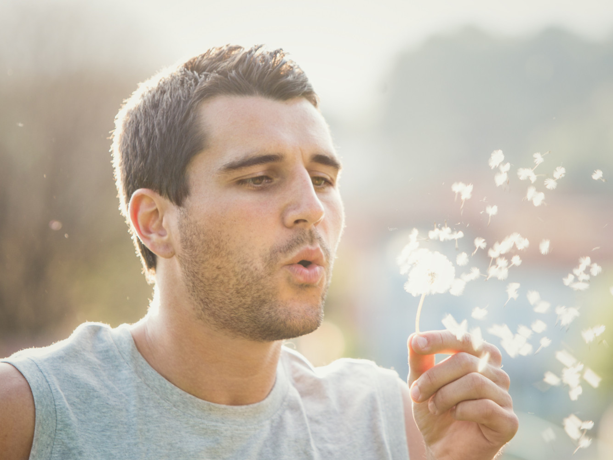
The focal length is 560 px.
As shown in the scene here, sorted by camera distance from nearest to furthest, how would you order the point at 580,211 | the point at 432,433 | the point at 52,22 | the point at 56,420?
1. the point at 56,420
2. the point at 432,433
3. the point at 580,211
4. the point at 52,22

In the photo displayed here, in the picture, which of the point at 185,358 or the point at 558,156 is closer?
the point at 185,358

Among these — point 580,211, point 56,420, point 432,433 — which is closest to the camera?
point 56,420

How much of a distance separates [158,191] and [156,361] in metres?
0.72

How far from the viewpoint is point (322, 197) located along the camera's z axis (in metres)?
2.42

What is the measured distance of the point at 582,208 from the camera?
10531mm

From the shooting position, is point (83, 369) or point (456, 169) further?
point (456, 169)

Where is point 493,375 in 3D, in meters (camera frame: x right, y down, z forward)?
(0.69, 0.54, 2.11)

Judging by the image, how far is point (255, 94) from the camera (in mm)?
2433

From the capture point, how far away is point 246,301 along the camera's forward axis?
2.16 m

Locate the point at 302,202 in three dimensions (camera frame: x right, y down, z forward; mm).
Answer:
(-16, -107, 2176)

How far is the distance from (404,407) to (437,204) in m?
3.38

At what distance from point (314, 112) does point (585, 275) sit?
4.31 feet

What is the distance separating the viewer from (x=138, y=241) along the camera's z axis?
107 inches

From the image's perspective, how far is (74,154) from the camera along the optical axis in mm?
13417

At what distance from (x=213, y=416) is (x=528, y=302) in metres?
11.9

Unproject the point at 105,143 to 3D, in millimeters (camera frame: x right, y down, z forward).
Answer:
(-4839, -2071, 13457)

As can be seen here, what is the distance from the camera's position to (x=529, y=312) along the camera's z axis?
13.5 meters

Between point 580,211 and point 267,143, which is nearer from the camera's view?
point 267,143

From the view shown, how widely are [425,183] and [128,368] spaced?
9.32 ft

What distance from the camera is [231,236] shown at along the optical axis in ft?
7.14

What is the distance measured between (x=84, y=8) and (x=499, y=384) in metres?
13.5

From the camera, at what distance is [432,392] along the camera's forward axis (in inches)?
82.6
